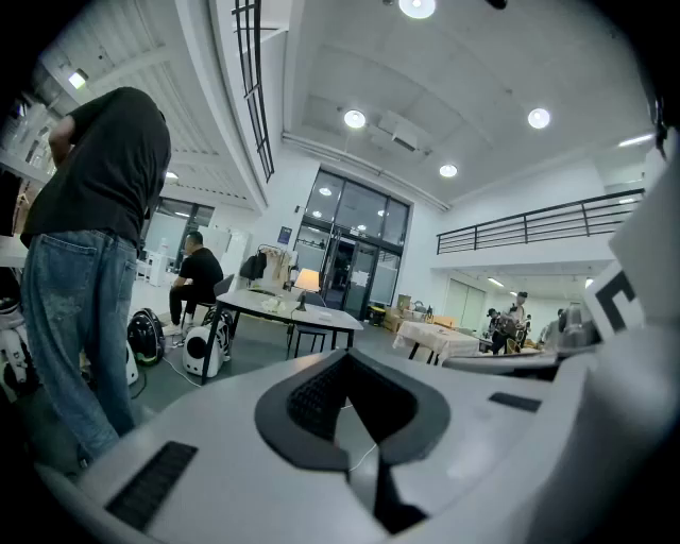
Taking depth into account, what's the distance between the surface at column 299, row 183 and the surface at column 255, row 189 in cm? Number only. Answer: 167
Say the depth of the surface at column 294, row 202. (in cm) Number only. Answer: 426
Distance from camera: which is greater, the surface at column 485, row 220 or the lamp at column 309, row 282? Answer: surface at column 485, row 220
